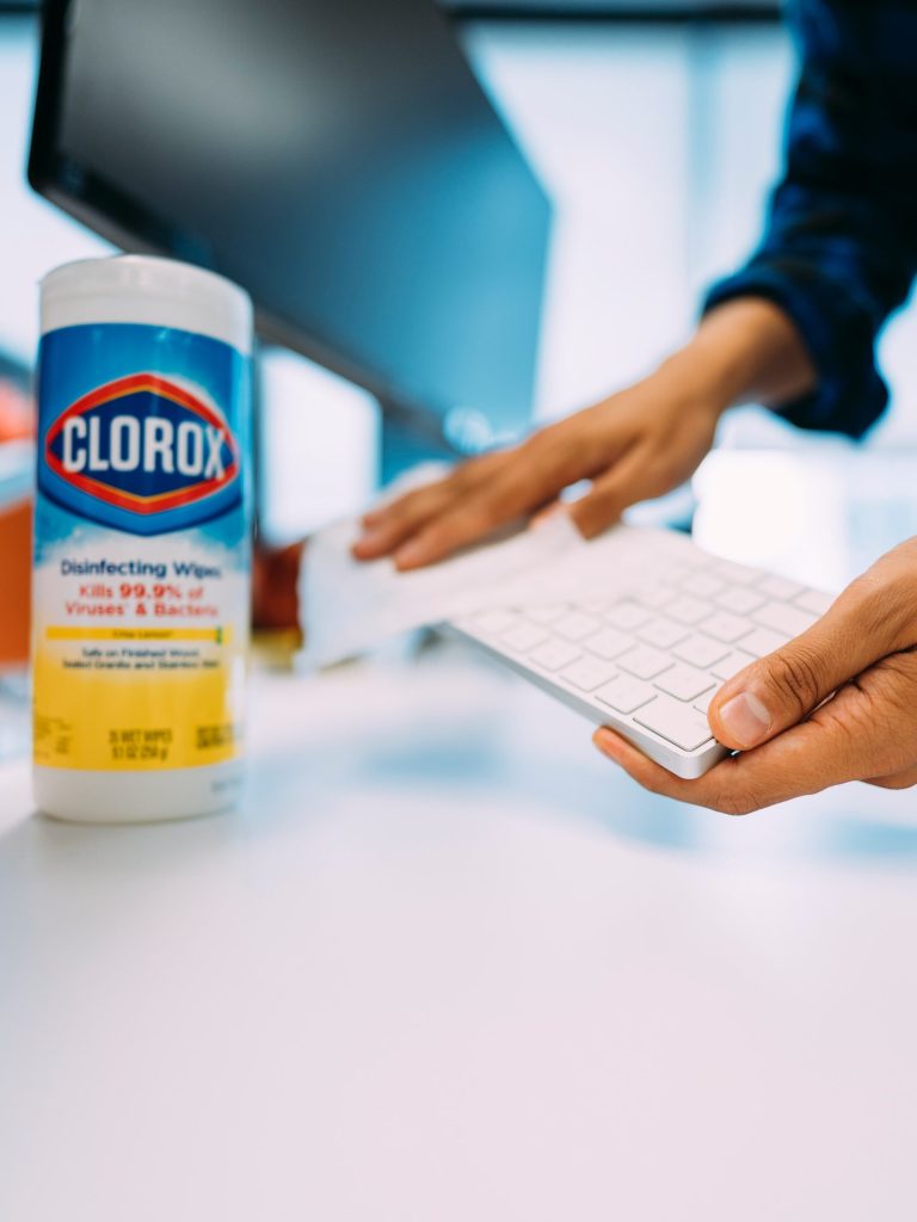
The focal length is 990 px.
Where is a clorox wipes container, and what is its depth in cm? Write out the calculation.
Pixel: (141, 539)
Endpoints: (136, 818), (146, 260)
Size in pixels = √((146 - 136)² + (818 - 260)²) = 558 px
Physical size ≈ 18.5 cm
Distance from the camera = focal length · physical size / size in pixels = 990 · 18.5 / 558 = 32.8 cm
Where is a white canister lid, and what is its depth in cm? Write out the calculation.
Pixel: (147, 298)
Endpoints: (42, 287), (250, 308)
Size in pixels = √((250 - 42)² + (308 - 287)²) = 209 px
Physical size ≈ 6.9 cm
Distance from the camera = focal length · physical size / size in pixels = 990 · 6.9 / 209 = 32.7 cm
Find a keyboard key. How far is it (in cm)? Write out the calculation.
Pixel: (675, 722)
Endpoints: (641, 709), (712, 736)
Size in pixels = √((712 - 641)² + (736 - 709)²) = 76 px
Physical size ≈ 2.5 cm
Distance from the camera = focal length · physical size / size in pixels = 990 · 2.5 / 76 = 32.6 cm
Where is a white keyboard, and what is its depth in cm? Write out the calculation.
Pixel: (652, 642)
Endpoints: (461, 634), (828, 605)
Size in pixels = √((828 - 461)² + (634 - 605)²) = 368 px
Physical size ≈ 13.6 cm
Distance from the camera = focal length · physical size / size in pixels = 990 · 13.6 / 368 = 36.6 cm
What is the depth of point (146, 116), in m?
0.430
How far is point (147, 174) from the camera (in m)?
0.433
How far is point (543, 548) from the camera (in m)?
0.456
